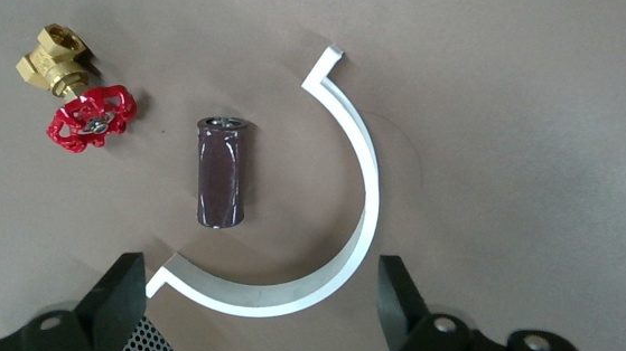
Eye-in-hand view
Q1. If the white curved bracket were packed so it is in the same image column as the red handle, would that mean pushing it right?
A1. no

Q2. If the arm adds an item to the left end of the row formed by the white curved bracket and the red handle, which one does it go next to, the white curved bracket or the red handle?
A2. the red handle

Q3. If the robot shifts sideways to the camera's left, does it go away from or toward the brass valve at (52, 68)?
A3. toward

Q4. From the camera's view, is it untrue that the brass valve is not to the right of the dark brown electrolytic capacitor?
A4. no

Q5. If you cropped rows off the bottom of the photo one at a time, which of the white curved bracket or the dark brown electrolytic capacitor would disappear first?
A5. the white curved bracket

